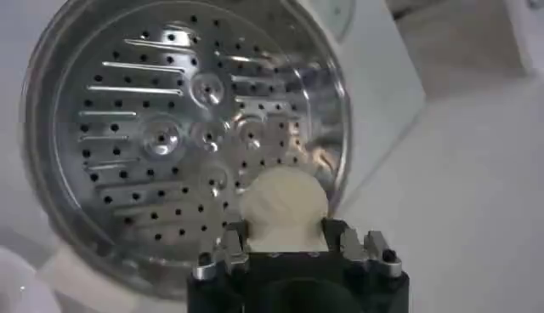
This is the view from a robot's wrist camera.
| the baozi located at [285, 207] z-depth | 185 mm. |
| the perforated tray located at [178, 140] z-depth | 296 mm. |
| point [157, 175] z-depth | 290 mm. |
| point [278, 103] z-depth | 352 mm. |
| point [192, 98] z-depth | 299 mm. |
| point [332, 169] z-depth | 326 mm. |
